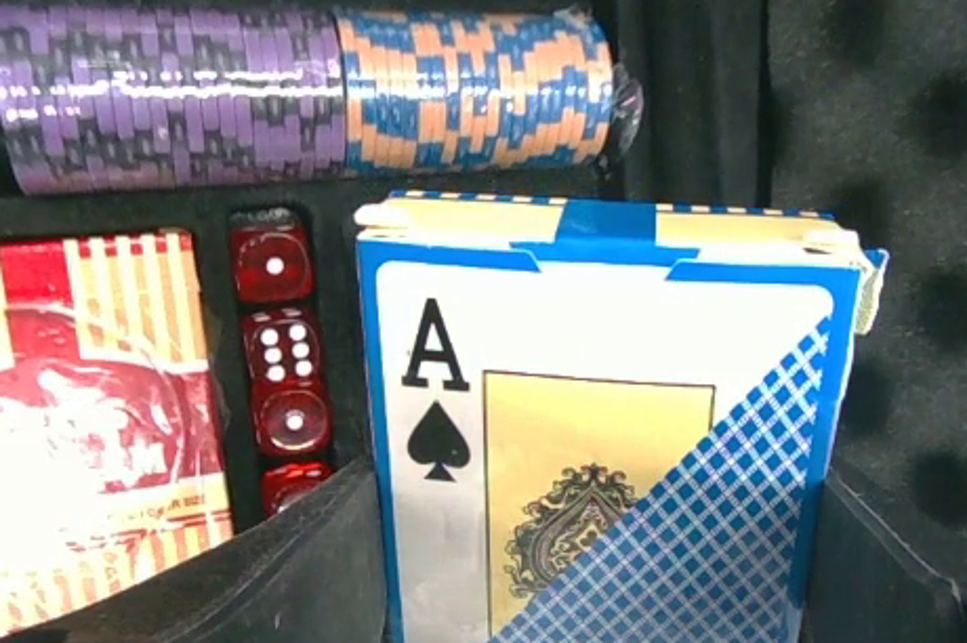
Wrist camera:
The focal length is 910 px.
[INFO] fingertips → the red dice @ (272, 253) (millimeters): 115
